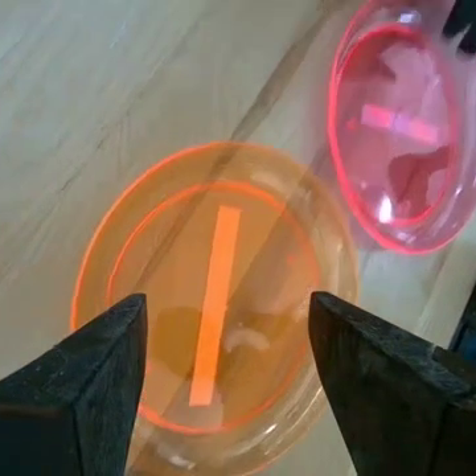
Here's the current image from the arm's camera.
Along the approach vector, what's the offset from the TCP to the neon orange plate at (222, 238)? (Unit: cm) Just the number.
9.6

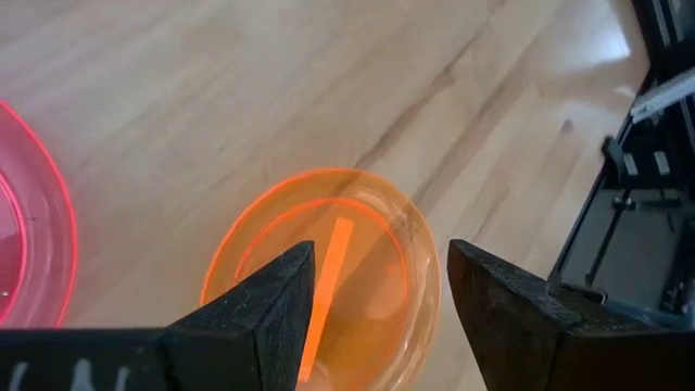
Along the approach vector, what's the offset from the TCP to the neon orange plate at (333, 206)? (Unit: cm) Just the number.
9.9

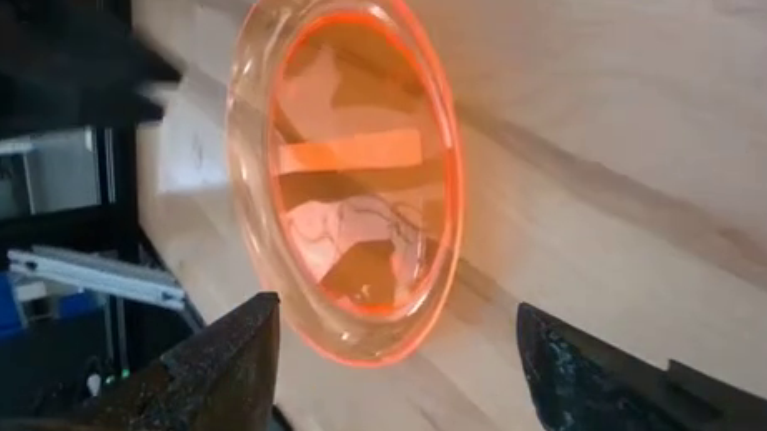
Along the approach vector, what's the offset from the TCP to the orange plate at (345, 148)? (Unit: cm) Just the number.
11.6

